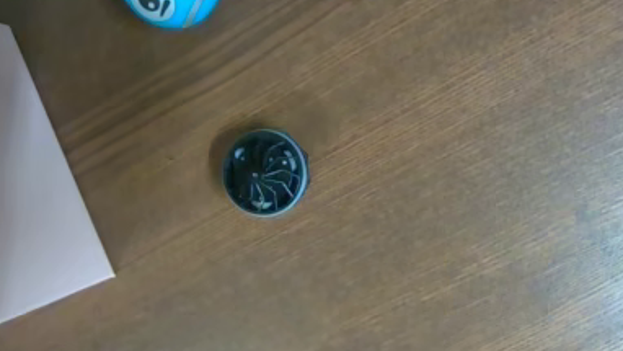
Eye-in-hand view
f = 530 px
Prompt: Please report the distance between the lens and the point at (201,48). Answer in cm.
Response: 34.8

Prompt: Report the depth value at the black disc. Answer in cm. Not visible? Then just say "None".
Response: 31.9

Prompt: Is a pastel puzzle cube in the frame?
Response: nope

